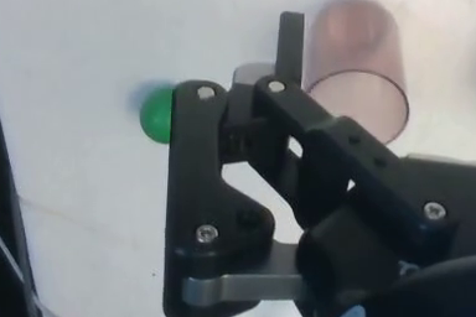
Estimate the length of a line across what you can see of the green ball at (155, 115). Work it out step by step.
Actual size ≈ 4.0 cm
Opposite edges: (154, 141), (157, 89)
Size in pixels = √((157 - 154)² + (141 - 89)²) = 52 px
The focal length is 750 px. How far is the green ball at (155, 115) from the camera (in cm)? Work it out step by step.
Depth = focal length · actual size / size in pixels = 750 · 4.0 / 52 = 57.7 cm
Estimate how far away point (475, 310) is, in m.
0.111
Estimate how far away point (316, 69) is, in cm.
46.7
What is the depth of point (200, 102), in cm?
18.0
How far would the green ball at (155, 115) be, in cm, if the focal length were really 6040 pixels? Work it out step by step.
Depth = focal length · actual size / size in pixels = 6040 · 4.0 / 52 = 464.6 cm
